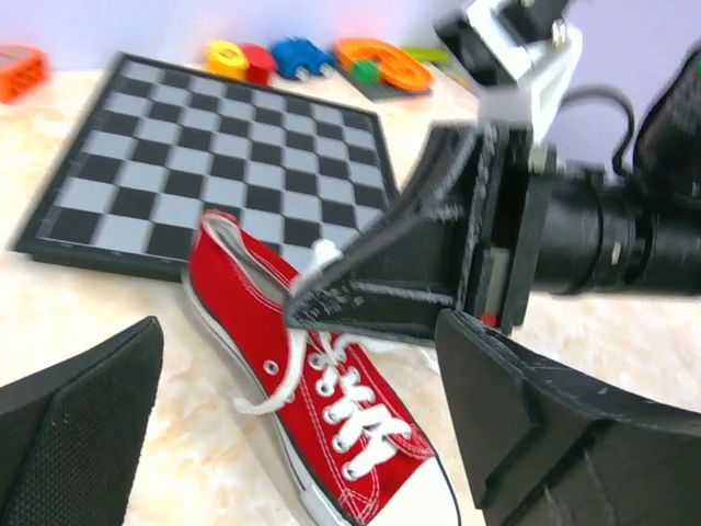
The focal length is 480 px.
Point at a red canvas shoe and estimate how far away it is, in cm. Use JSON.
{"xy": [360, 455], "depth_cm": 26.0}
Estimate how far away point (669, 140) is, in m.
0.194
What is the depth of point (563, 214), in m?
0.204
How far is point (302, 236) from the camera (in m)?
0.412
